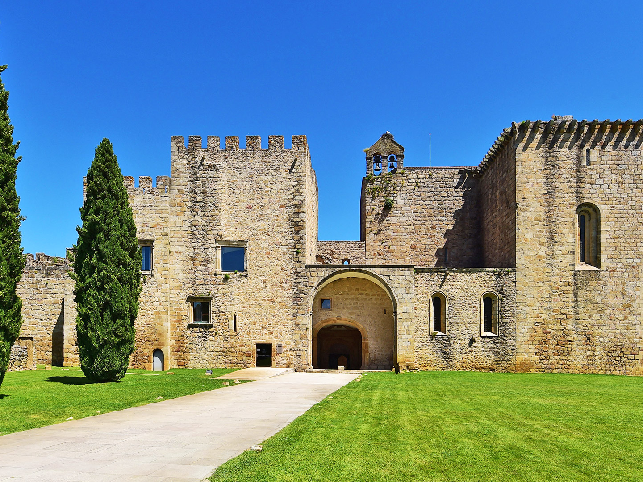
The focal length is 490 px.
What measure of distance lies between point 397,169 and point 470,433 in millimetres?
22747

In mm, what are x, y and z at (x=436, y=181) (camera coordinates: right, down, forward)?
(6781, -3545, 29832)

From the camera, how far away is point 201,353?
75.9 feet

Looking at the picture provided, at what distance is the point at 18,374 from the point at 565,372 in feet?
75.9

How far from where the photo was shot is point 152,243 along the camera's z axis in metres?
23.1

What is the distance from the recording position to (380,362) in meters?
26.0

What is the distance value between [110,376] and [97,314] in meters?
2.17

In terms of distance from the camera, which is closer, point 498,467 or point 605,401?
point 498,467

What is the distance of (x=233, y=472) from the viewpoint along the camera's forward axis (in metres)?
5.93

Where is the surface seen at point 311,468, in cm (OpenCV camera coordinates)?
(-13, 289, 627)

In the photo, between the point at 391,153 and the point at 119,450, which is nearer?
the point at 119,450

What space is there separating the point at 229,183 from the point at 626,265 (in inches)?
741

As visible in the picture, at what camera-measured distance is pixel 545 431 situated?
348 inches

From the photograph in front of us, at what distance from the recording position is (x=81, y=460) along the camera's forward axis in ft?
20.9

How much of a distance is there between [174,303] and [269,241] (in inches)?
213

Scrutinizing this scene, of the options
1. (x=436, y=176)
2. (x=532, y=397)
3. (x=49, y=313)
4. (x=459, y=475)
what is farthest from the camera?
(x=436, y=176)

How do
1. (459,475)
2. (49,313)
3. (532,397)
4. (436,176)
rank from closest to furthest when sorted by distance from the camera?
(459,475)
(532,397)
(49,313)
(436,176)

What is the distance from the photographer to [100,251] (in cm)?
1621

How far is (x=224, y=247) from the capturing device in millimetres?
23545

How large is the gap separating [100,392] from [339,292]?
1481 centimetres

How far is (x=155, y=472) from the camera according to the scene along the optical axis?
5.89 m

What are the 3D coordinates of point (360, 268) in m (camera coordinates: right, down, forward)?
(1.84, 1.33, 24.01)
